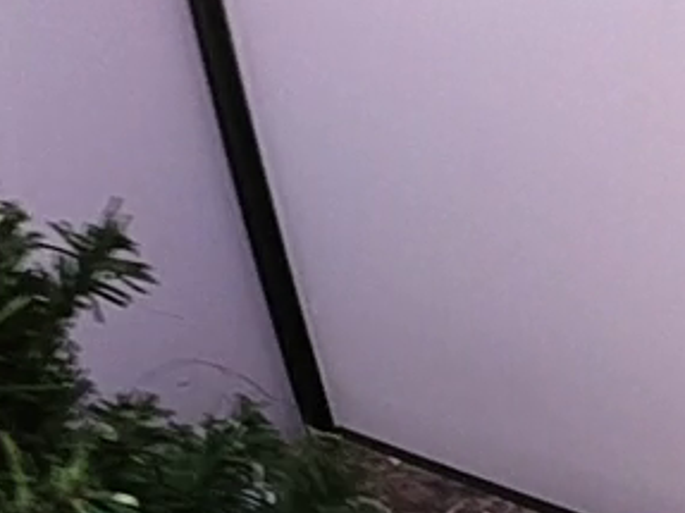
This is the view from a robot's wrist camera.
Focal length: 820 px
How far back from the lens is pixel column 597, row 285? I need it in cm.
Pixel column 597, row 285 sits about 62.1 centimeters away.
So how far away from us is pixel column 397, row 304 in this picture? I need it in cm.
Approximately 84.2 centimeters.
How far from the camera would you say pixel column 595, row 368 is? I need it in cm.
Maybe 65.0 centimeters.
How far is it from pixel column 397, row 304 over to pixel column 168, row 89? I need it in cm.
Estimated: 36.1 centimeters.
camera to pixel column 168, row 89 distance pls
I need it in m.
The depth is 0.915 meters.
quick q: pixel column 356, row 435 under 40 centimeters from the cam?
Nope.
